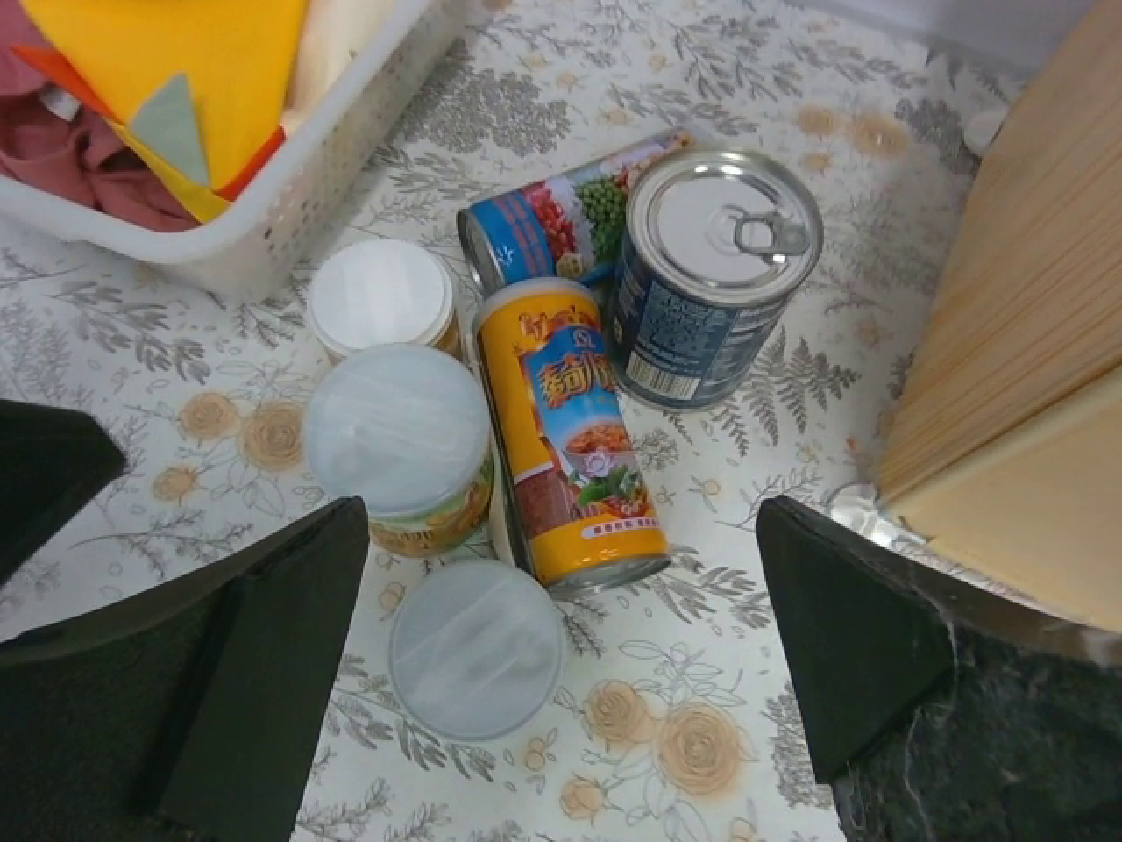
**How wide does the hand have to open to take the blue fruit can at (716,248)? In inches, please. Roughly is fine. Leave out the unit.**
3

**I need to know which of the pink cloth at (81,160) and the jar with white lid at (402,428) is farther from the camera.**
pink cloth

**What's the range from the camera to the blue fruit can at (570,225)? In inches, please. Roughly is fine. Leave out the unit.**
14

